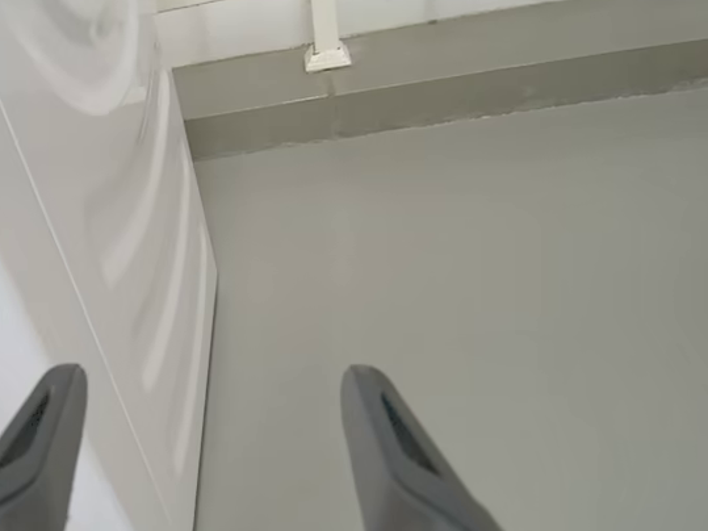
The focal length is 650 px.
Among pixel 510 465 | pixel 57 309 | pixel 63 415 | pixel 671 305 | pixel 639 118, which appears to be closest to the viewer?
pixel 63 415

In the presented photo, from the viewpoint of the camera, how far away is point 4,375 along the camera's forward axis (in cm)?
27.1

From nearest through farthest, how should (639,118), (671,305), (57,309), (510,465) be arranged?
(57,309) < (510,465) < (671,305) < (639,118)

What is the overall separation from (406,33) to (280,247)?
58.3cm

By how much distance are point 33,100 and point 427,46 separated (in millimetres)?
991

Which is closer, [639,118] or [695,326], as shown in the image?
[695,326]

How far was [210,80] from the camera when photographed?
1.171 metres

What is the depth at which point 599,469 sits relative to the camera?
56.7 cm

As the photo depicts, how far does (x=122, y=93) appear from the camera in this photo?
1.485ft

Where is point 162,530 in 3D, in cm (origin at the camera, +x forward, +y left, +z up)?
(41.5, 12.9, -18.2)

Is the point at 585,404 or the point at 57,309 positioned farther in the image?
the point at 585,404

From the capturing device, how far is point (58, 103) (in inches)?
12.48

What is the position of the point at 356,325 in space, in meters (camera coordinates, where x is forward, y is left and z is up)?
(0.726, 0.000, -0.066)

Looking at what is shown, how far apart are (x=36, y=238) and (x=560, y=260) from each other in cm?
64.2

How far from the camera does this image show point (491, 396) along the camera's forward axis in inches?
25.13

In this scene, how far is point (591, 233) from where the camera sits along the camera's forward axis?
2.753 ft

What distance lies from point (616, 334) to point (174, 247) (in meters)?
0.436

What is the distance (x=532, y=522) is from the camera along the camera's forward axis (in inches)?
20.77

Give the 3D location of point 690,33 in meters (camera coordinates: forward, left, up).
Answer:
(1.112, -0.476, 0.334)

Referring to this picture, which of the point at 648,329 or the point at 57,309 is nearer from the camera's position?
the point at 57,309

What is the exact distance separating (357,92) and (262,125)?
156 millimetres

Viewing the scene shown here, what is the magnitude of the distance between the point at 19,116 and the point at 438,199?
706 millimetres

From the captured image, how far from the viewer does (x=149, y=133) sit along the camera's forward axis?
517mm
